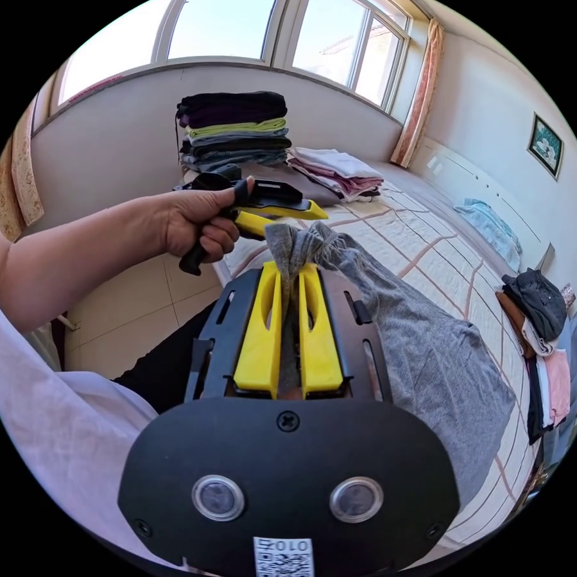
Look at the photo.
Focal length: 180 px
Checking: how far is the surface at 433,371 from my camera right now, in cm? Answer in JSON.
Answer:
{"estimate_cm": 20.0}
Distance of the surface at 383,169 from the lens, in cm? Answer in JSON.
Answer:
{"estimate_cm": 114.8}
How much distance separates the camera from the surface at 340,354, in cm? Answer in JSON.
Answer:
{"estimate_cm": 6.8}
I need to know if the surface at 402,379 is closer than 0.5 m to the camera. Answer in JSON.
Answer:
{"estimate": true}
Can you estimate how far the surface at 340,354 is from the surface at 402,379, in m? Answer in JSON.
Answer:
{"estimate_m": 0.206}
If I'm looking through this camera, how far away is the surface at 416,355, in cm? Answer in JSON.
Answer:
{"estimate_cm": 21.5}
